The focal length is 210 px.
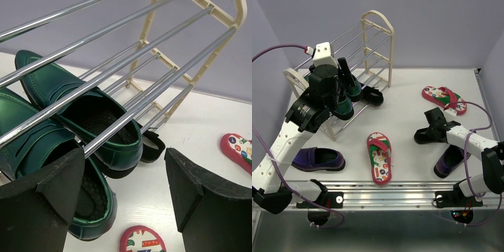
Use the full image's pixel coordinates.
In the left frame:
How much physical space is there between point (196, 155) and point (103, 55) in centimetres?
42.5

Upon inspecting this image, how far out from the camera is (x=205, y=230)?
0.235 ft

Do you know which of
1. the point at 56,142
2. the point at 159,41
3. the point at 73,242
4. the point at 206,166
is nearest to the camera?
the point at 56,142

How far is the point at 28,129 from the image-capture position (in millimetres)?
200

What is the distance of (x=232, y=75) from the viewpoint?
2.200 ft

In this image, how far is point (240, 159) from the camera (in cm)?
62.1

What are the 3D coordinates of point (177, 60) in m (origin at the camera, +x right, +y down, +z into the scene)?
(0.161, -0.205, 0.637)

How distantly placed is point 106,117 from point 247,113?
62.9 cm

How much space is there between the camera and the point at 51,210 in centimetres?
9.2

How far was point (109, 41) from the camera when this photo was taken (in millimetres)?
602

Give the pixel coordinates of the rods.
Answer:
(173, 74)

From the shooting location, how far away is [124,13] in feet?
1.73

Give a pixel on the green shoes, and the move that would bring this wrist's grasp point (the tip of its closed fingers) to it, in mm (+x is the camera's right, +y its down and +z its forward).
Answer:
(84, 112), offset (-66, -39, 184)

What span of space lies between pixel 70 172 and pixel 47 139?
0.17 m

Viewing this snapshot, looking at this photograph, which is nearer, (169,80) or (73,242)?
(169,80)

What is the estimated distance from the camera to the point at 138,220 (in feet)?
1.66

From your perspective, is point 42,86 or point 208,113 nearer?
point 42,86

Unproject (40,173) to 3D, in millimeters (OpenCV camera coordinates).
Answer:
(-40, 22, 97)

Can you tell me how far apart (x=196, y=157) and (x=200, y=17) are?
405 mm
